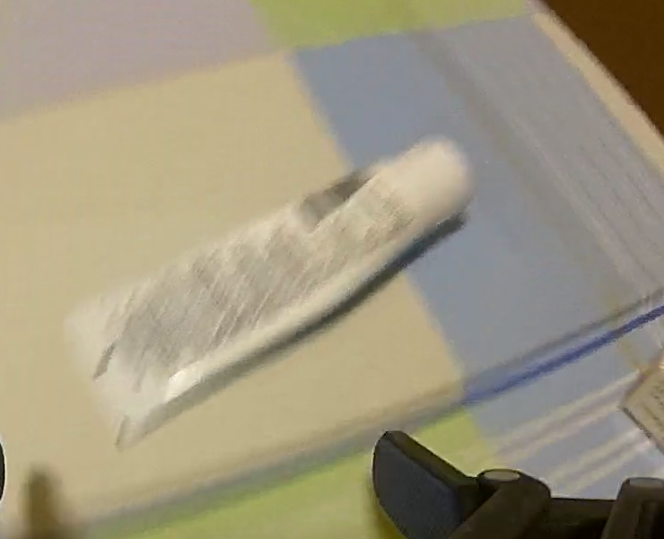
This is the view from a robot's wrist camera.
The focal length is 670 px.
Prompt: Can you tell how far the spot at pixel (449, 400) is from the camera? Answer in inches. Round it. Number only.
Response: 8

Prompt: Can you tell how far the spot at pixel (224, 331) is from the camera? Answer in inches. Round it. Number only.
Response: 8

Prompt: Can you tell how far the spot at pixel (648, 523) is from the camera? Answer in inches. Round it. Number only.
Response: 3

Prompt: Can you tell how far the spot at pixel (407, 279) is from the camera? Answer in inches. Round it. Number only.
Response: 9

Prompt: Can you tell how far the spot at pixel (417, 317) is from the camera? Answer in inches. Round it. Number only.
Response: 9

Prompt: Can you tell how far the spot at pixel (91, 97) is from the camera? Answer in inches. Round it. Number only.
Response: 10

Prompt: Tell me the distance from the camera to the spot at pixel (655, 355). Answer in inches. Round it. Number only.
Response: 9

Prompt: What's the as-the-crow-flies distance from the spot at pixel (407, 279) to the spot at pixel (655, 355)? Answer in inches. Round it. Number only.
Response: 4

